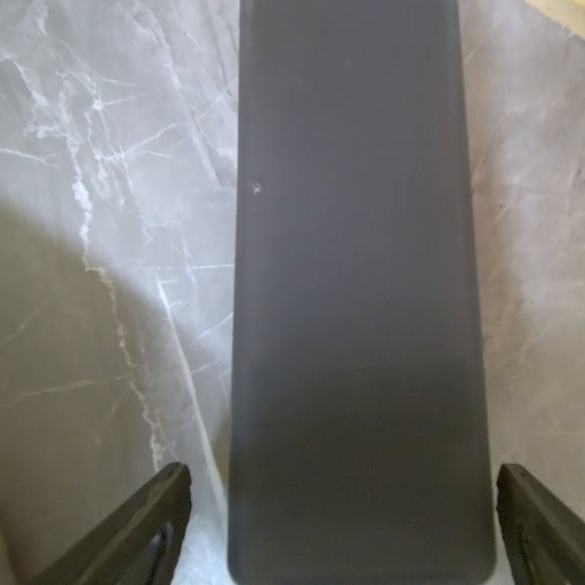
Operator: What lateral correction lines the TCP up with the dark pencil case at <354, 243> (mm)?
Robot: It comes to 5 millimeters to the right.
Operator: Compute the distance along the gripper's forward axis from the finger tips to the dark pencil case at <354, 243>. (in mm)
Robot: 38 millimeters forward.
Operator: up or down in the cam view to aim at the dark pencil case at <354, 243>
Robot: Up, in its own frame.
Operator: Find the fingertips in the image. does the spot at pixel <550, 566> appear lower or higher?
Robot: In the image, the spot at pixel <550, 566> appears lower than the fingertips.
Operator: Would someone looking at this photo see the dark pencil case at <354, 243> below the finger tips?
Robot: No.
